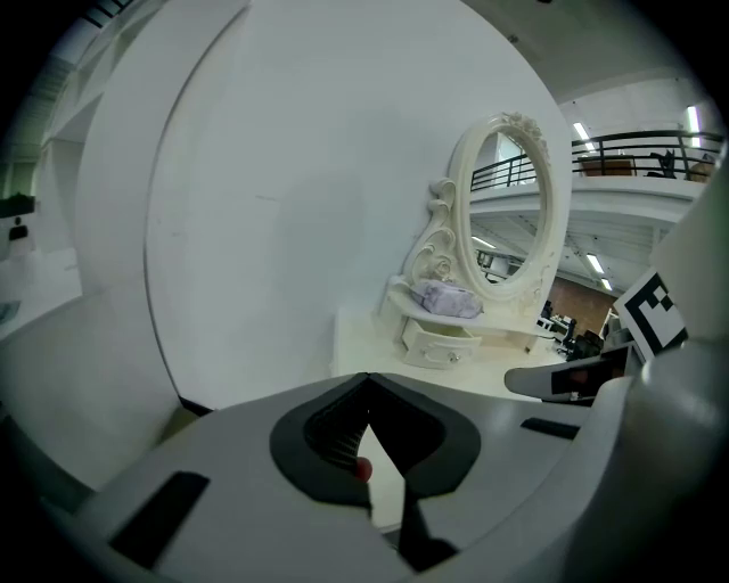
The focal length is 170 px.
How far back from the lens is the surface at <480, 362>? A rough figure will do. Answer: The depth is 37 cm.
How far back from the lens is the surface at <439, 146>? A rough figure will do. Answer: The depth is 38 cm.
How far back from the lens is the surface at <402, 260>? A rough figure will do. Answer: The depth is 47 cm.
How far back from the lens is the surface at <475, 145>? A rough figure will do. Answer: The depth is 34 cm.
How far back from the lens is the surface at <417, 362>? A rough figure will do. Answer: The depth is 31 cm.
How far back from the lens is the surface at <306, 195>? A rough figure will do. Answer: The depth is 38 cm.
